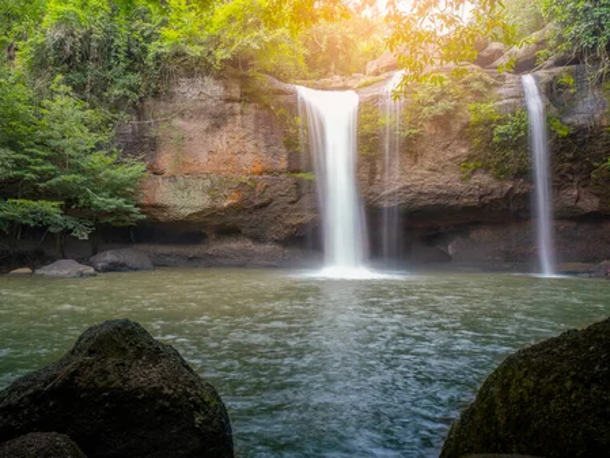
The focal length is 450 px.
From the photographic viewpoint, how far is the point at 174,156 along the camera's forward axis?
60.4ft

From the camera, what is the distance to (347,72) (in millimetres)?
27075

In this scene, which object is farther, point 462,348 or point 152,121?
point 152,121

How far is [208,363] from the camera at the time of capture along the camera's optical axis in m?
5.00

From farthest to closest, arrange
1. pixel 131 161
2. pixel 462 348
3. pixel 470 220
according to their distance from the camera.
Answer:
1. pixel 470 220
2. pixel 131 161
3. pixel 462 348

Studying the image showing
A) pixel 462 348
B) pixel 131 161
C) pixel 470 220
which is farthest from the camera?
pixel 470 220

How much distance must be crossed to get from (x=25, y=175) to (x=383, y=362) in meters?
14.6

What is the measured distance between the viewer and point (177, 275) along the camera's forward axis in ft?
48.2

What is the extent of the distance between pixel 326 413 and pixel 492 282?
38.6 feet

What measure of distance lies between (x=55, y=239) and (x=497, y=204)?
1845 centimetres

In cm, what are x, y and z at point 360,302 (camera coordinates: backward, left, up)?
(-951, -115, -154)

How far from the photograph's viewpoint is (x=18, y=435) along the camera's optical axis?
2.50 metres

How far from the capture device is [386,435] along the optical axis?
3444 mm

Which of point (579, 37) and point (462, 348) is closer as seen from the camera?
point (462, 348)

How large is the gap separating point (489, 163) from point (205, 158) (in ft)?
37.7

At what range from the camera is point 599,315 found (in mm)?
8343

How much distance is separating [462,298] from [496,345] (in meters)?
4.46

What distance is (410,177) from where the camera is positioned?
735 inches

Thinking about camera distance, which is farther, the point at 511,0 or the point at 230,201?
the point at 511,0

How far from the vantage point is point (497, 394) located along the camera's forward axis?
2.53 meters

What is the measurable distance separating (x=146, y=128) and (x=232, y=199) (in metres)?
4.94

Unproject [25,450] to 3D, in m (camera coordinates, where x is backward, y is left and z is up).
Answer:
(-2.07, 1.36, -1.08)

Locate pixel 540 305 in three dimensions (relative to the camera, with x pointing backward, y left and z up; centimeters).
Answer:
(-962, -481, -157)
